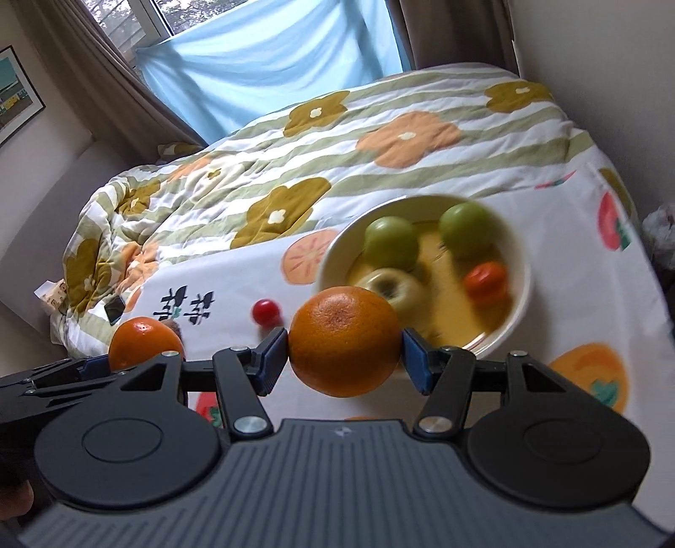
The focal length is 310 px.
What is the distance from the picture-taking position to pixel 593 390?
174 mm

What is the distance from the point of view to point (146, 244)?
3.340ft

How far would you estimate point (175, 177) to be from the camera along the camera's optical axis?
3.898 ft

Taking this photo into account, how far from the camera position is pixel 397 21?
109.8 centimetres

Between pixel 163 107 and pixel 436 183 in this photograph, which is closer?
pixel 436 183

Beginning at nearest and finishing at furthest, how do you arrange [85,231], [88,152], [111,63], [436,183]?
[436,183] → [85,231] → [111,63] → [88,152]

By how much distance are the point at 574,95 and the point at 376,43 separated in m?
0.96

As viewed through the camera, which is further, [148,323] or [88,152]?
[88,152]

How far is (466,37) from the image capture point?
1055mm

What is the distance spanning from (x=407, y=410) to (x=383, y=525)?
0.720 feet

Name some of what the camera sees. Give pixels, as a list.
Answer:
- daylit window [126,16]

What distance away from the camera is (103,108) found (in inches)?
49.24

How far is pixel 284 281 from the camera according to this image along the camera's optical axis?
0.37 metres

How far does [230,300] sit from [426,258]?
24.7cm

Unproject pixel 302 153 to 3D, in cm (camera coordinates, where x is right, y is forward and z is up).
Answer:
(-12.2, 95.7, 33.5)

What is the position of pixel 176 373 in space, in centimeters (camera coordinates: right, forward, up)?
(-4.6, 7.5, -3.2)

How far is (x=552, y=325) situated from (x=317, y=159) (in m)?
0.78

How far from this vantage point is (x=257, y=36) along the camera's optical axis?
48.17 inches
